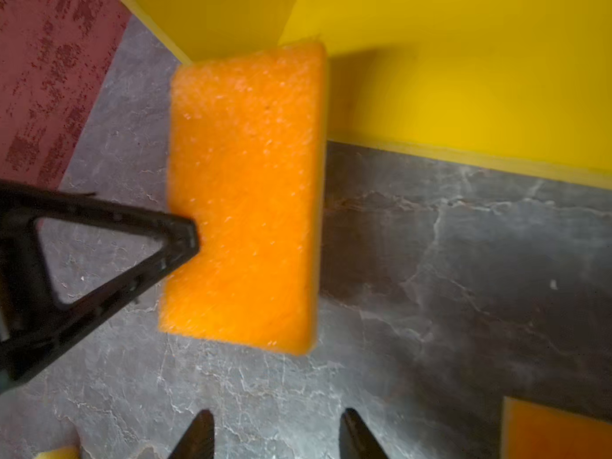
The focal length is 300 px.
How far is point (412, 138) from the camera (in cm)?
15.0
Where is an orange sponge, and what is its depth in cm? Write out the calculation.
Position in the image: (246, 161)
Edge pixels: (236, 343), (251, 54)
Apparent span = √((251 − 236)² + (343 − 54)²) = 289 px
Physical span ≈ 11.2 cm
Depth = focal length × physical span / apparent span = 300 × 11.2 / 289 = 11.6 cm
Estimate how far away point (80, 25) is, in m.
0.420
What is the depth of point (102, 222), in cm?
11.0
